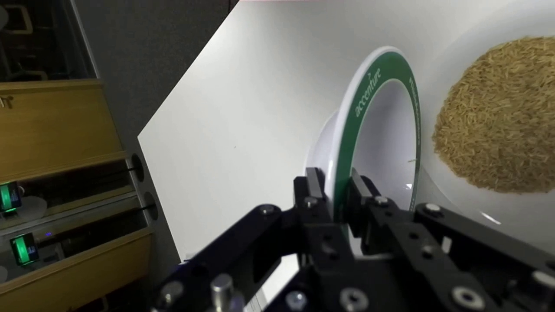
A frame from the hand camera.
| closer one (point column 93, row 260, point column 550, row 21) | Point column 550, row 21 |
| point column 85, row 47 distance from viewpoint | 13.4 ft |
| point column 149, row 109 distance from viewpoint | 9.8 ft |
| range to point column 469, row 150 | 1.0 ft |
| est. distance point column 149, row 109 to point column 27, row 120 | 5.0 ft |
| point column 198, row 133 depth estimate | 2.5 ft |
| camera-to-point column 27, row 120 distance | 10.9 ft |
